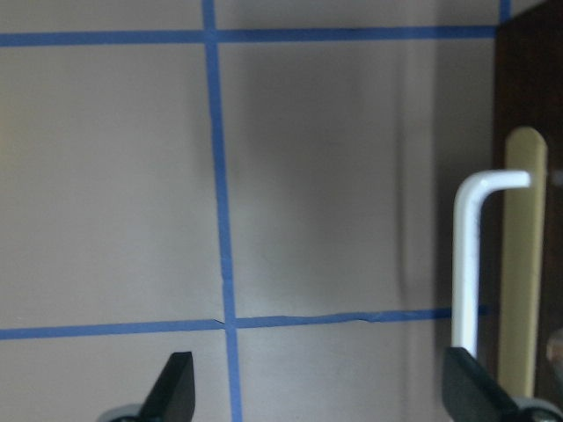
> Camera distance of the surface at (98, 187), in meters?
roughly 0.336 meters
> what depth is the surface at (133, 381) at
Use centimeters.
roughly 36.8 centimeters
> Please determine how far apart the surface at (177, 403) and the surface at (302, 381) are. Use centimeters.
roughly 27.8 centimeters
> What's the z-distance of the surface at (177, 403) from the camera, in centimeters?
roughly 12.3 centimeters
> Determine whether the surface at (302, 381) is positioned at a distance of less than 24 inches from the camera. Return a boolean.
true
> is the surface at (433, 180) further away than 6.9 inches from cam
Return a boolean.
true
